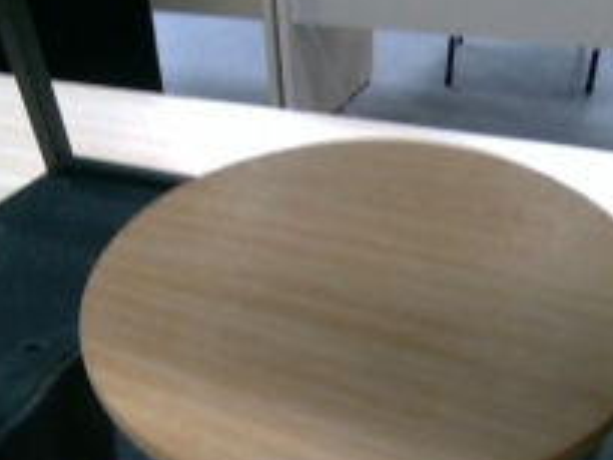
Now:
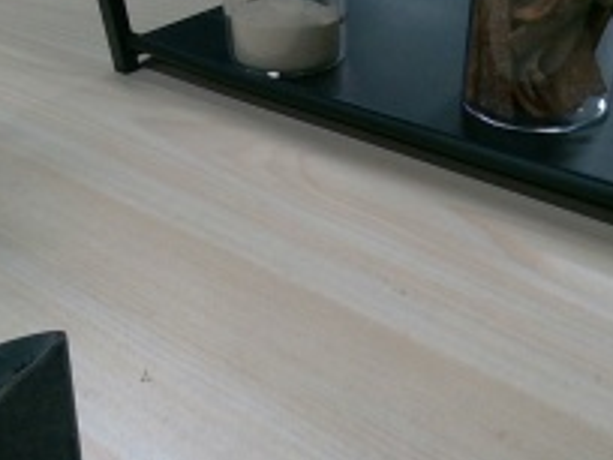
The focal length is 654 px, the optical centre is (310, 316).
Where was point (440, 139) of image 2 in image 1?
out of view
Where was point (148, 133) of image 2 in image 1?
out of view
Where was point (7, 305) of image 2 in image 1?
out of view
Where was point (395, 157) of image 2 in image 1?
out of view
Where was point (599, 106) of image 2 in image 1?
out of view
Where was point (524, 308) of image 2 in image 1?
out of view
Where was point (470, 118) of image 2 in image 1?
out of view
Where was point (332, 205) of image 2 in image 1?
out of view
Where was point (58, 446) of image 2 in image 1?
on the gripper
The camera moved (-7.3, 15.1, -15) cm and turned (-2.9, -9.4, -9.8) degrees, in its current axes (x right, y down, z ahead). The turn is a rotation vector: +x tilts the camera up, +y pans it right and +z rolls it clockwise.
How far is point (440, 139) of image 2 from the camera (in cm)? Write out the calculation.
Same point in image 1: out of view, so can't triangulate
Depth: about 25.5 cm
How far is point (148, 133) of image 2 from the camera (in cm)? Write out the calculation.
Same point in image 1: out of view, so can't triangulate
Depth: about 29.5 cm
